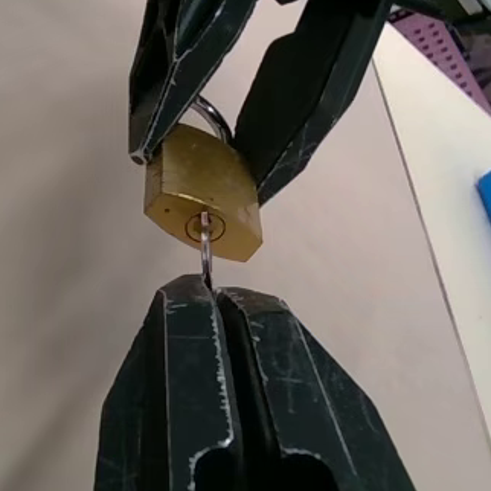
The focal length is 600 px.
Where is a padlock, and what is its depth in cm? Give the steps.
Pixel: (195, 173)
Endpoints: (148, 164), (260, 220)
Apparent size = sqrt((260 - 148)^2 + (220 - 164)^2) = 125 px
Actual size ≈ 2.7 cm
Distance = focal length * actual size / apparent size = 600 * 2.7 / 125 = 13.0 cm
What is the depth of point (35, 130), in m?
0.189
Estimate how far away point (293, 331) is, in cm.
7.6
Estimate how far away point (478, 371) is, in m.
0.314
